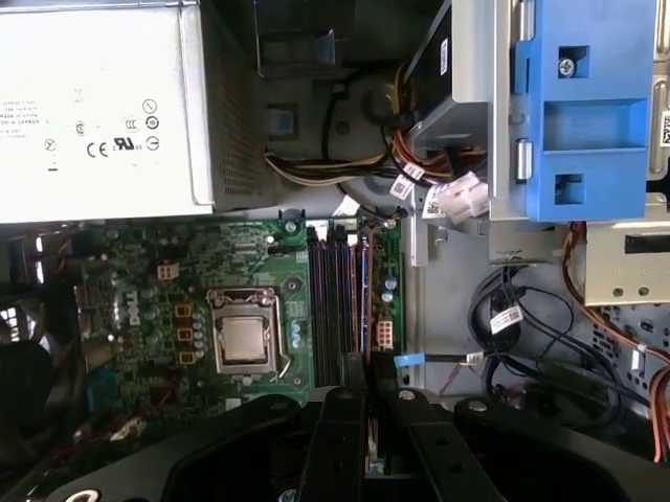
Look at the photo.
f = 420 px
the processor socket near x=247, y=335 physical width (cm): 5.1
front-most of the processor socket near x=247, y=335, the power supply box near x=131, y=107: power supply box
